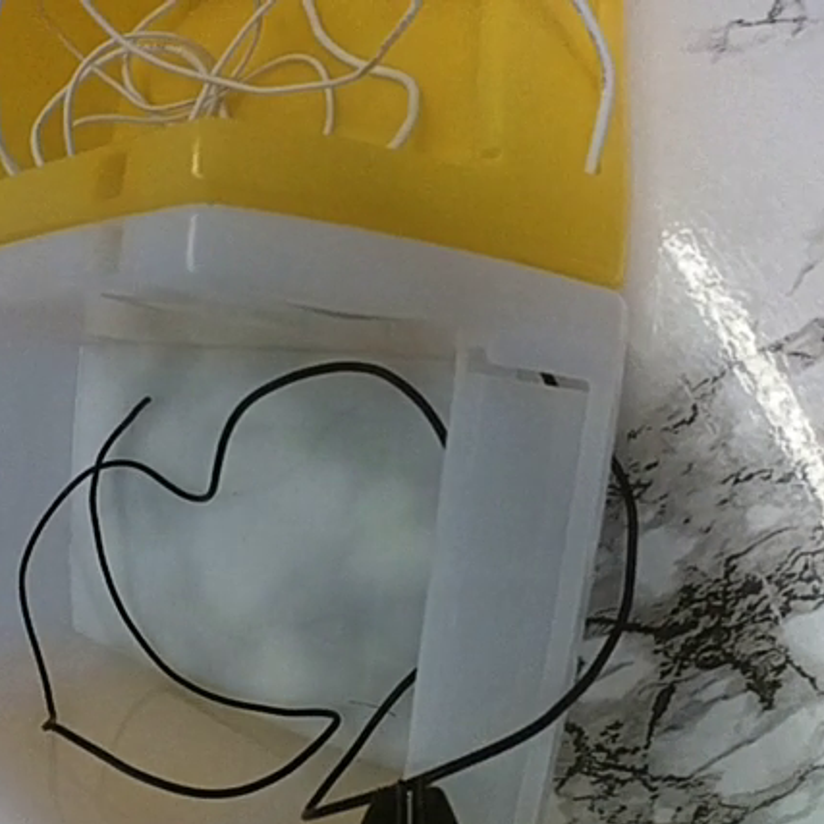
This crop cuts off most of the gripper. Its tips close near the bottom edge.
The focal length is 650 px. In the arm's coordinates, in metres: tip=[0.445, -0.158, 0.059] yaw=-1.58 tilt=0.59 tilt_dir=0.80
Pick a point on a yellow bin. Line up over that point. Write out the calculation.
Yellow bin: pixel (354, 184)
Spot straight below the gripper: (508, 707)
Gap right in the picture: about 0.002 m
Gap up in the picture: about 0.090 m
Picture right, in the arm's axes = (cos(yaw), sin(yaw)) = (cos(-1.58), sin(-1.58)) = (-0.009, -1.000)
Picture up, in the arm's axes = (-sin(yaw), cos(yaw)) = (1.000, -0.009)
Move = gap right * picture right + gap up * picture up = 0.002 * (-0.009, -1.000) + 0.090 * (1.000, -0.009) = (0.090, -0.003) m
New position = tip + move = (0.445, -0.158) + (0.090, -0.003) = (0.535, -0.161) m
Length of the move = sqrt(0.090^2 + (-0.003)^2) = 0.090 m
Lined up before the move (within 0.02 m)? 0.090 >= 0.02, so no
